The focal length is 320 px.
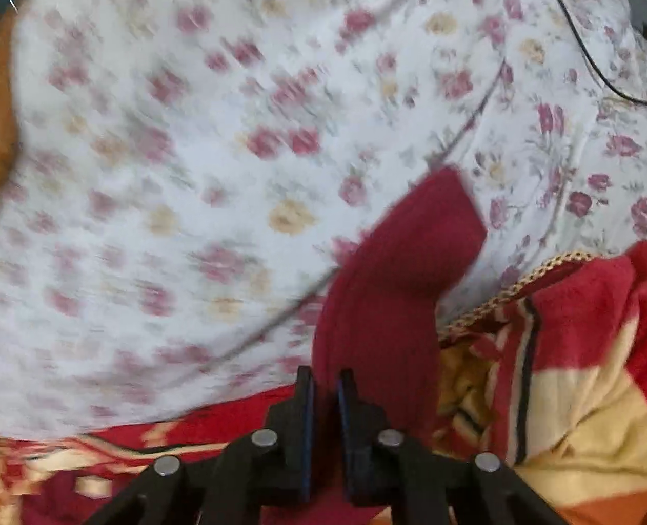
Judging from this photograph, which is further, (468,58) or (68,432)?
(68,432)

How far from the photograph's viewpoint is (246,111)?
197 millimetres

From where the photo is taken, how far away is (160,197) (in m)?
0.205

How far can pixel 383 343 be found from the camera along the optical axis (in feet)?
0.476

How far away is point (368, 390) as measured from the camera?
132 mm

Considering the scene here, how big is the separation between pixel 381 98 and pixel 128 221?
0.660 ft

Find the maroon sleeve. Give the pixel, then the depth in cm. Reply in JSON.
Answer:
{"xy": [415, 252], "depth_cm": 13.8}

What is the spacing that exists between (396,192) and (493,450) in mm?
155

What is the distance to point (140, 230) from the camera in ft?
0.682

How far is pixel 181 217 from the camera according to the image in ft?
0.664

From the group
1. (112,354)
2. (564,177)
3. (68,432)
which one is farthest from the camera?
(68,432)

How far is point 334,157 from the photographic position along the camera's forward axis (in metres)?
0.186

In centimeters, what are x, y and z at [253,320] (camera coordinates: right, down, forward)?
(-4.4, 3.6, 19.1)

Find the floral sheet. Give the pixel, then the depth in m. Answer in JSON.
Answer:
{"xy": [179, 176], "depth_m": 0.203}

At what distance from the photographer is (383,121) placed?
0.179 metres

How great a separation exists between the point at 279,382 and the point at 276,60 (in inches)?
9.36

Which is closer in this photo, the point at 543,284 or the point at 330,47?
the point at 543,284

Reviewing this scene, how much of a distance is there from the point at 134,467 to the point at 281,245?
0.813 feet

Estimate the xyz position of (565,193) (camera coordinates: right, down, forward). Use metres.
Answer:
(0.170, -0.054, 0.171)
